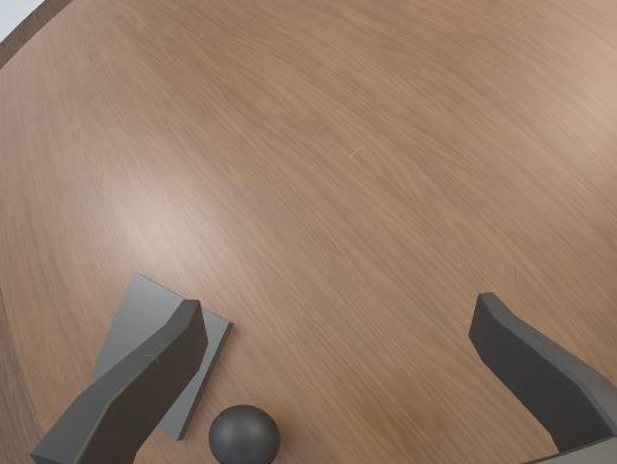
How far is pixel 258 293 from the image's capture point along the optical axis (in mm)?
249

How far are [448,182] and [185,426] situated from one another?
249mm

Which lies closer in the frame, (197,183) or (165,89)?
(197,183)

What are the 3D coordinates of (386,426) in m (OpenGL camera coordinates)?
(0.047, -0.117, -0.200)

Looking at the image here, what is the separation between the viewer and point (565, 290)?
20.3 centimetres

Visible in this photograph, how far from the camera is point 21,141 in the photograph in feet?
1.32

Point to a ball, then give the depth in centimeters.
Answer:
[244, 438], 17.6 centimeters

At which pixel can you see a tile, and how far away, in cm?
(141, 322), 25.1 cm

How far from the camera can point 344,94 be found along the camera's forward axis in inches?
11.68

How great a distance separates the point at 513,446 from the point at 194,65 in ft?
1.42

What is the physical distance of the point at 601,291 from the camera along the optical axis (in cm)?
19.6

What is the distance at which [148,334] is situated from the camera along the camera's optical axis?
246 millimetres

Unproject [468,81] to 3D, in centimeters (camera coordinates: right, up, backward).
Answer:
(13.4, 12.7, -27.7)

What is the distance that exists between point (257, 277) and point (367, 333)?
0.274ft

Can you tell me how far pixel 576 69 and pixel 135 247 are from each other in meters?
0.42

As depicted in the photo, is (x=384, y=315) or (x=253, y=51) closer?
(x=384, y=315)

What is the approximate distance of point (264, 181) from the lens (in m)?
0.28

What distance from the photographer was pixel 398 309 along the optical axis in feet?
0.74

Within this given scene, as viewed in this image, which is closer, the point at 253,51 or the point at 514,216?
the point at 514,216
